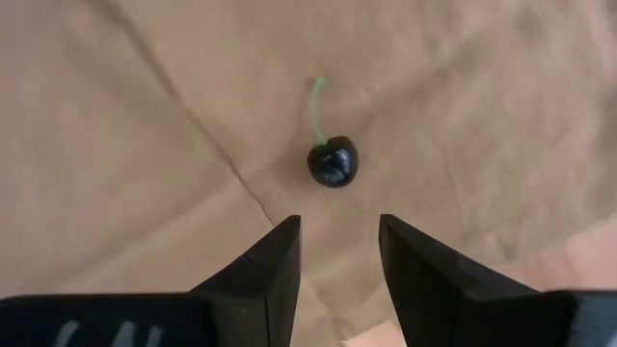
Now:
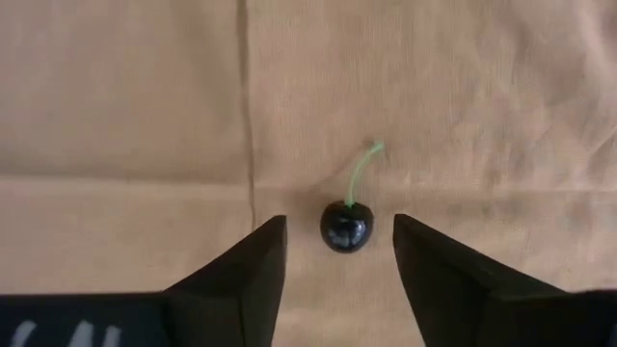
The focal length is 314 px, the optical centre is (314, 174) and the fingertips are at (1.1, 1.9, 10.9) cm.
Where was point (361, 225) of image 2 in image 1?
[343, 153]
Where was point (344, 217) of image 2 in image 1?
[326, 155]
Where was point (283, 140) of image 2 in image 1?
[241, 124]
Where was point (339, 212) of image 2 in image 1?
[321, 154]
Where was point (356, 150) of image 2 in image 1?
[303, 96]
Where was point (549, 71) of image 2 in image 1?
out of view
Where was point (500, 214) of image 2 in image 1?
[458, 72]
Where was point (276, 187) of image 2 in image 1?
[260, 166]
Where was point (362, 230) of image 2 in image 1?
[348, 157]
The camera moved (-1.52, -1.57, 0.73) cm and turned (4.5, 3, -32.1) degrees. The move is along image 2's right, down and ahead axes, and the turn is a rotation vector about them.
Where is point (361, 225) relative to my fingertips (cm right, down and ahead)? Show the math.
Match in image 1: (343, 153)
Lens distortion: small
Without the rotation = (343, 153) rotated by (-4.5, -3, 32.1) degrees = (327, 191)
Shift in x = 327 - 361 = -34 px
Pixels from centre = 327 - 314 = 13 px
Depth = (focal length * move right - pixels from centre * move ahead) / shift = (314 * (-1.52) - 13 * 0.73) / (-34) = (-477.28 - 9.49) / (-34) = -486.77 / (-34) = 14.3 cm
Right of the camera = (x - centre x) * depth / focal length = (361 - 314) * 14.3 / 314 = 2.1 cm
Down from the camera = (y - centre y) * depth / focal length = (225 - 174) * 14.3 / 314 = 2.3 cm
From the fingertips = (right, down, depth) - fingertips = (2.1, 2.3, 14.3) - (1.1, 1.9, 10.9) = (1.0, 0.4, 3.4) cm
Between the fingers? no
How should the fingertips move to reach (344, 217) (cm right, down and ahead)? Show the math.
Match in image 1: (326, 155)
Lens distortion: small
Without the rotation = (326, 155) rotated by (-4.5, -3, 32.1) degrees = (312, 183)
Shift in y = 183 - 217 = -34 px
Pixels from centre = 183 - 174 = 9 px
Depth = (focal length * move down - pixels from centre * move ahead) / shift = (314 * (-1.57) - 9 * 0.73) / (-34) = (-492.98 - 6.57) / (-34) = -499.55 / (-34) = 14.7 cm
Right of the camera = (x - centre x) * depth / focal length = (344 - 314) * 14.7 / 314 = 1.4 cm
Down from the camera = (y - centre y) * depth / focal length = (217 - 174) * 14.7 / 314 = 2.0 cm
From the fingertips = (right, down, depth) - fingertips = (1.4, 2.0, 14.7) - (1.1, 1.9, 10.9) = (0.3, 0.1, 3.8) cm
Between the fingers? no
